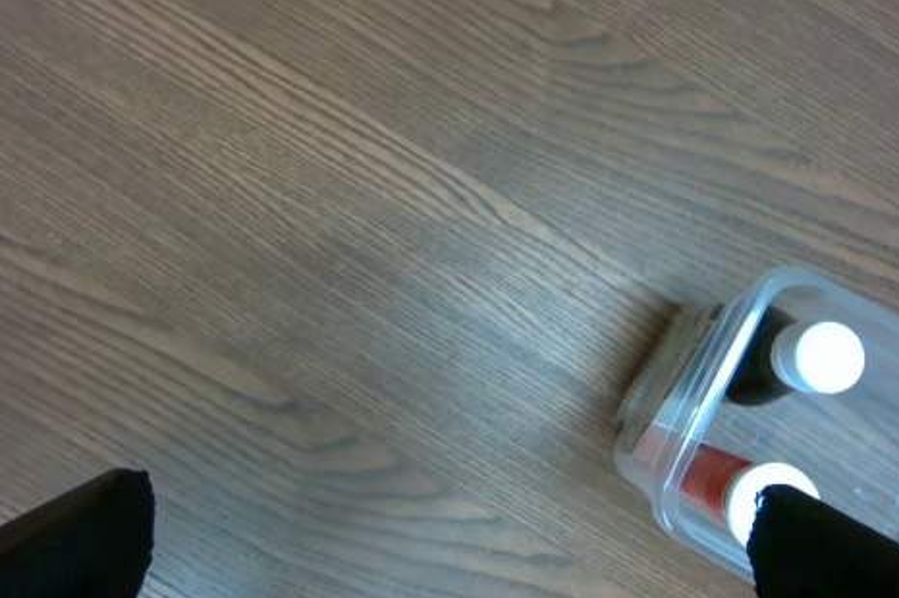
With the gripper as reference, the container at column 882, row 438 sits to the right.
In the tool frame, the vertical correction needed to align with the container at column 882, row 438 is 176 mm down.
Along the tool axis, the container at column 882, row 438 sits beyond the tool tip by 226 mm.
